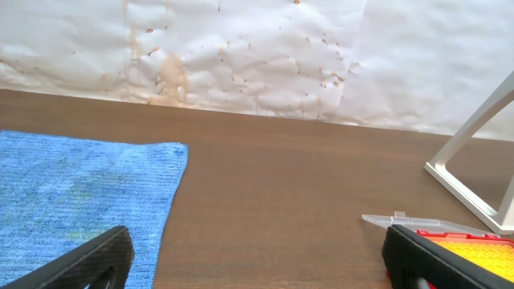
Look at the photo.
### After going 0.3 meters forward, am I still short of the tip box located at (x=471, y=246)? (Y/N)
N

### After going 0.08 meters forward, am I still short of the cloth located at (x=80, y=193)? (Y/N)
Y

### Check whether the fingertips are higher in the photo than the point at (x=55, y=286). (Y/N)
Y.

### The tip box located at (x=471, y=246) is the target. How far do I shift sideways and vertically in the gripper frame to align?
Move the gripper 21.9 centimeters right and 13.9 centimeters down.

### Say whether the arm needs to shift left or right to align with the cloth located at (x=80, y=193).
Left, that's it.

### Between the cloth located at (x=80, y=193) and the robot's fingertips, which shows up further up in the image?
In the image, the cloth located at (x=80, y=193) appears further up.

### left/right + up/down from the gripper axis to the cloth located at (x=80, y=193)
The sideways and vertical offset from the gripper's axis to the cloth located at (x=80, y=193) is 22.9 centimeters left and 12.7 centimeters down.

